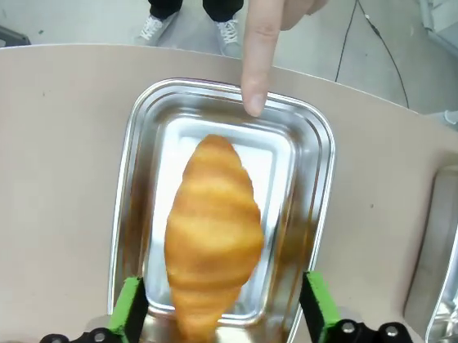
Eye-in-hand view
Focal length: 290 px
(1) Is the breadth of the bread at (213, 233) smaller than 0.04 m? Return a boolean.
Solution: False
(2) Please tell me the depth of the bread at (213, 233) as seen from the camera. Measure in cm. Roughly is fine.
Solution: Estimated at 17 cm.
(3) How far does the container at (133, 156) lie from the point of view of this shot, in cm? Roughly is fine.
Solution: That's 17 cm.
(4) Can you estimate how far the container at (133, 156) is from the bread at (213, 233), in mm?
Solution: 66 mm or so.
